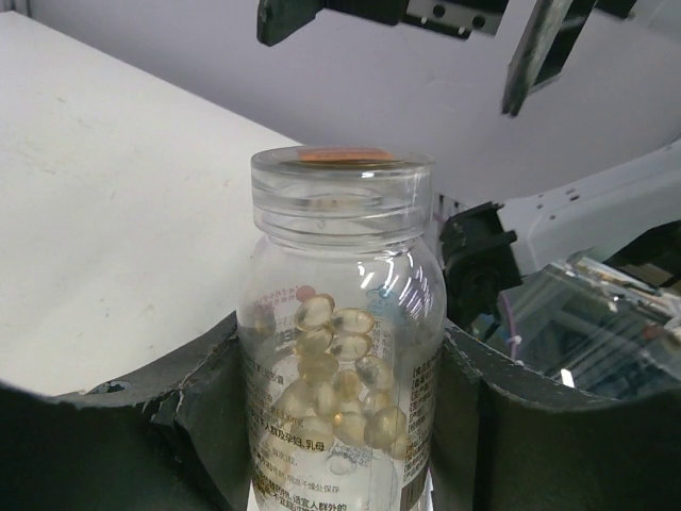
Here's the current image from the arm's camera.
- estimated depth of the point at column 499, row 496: 3 in
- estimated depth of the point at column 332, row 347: 3 in
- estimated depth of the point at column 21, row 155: 17 in
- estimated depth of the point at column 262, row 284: 3 in
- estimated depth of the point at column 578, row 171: 26 in
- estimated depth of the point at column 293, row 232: 3 in
